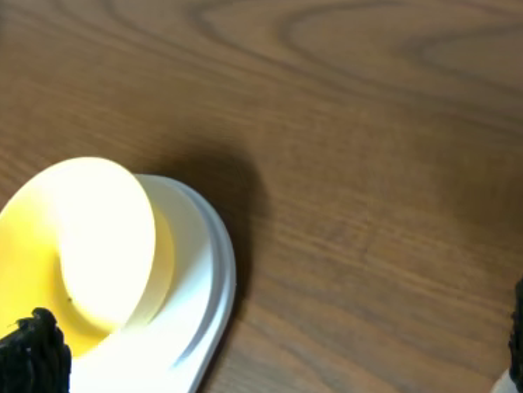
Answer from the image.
fingertip-to-white scale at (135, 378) lateral offset	83 mm left
sideways alignment to the bowl at (76, 260)	131 mm left
gripper advance to level with the bowl at (76, 260)	177 mm
the white scale depth along approach from the gripper tips	125 mm
